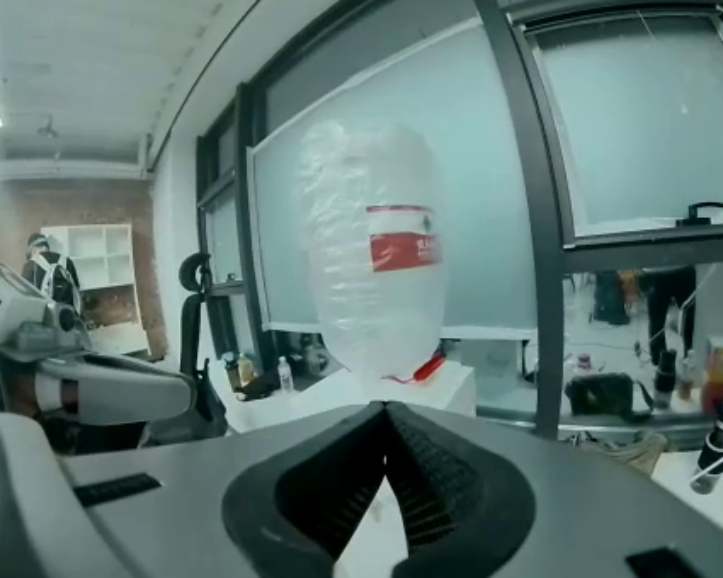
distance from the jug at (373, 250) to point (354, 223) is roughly 50 millimeters
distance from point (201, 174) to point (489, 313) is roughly 2701 millimeters
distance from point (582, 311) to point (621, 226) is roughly 331 millimeters
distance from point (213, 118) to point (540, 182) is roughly 2570 millimeters
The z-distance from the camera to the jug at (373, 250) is 381 millimeters.
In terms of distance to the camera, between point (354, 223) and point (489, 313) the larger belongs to point (489, 313).
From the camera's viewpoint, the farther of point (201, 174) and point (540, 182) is point (201, 174).
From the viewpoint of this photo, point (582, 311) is 712 millimeters away.
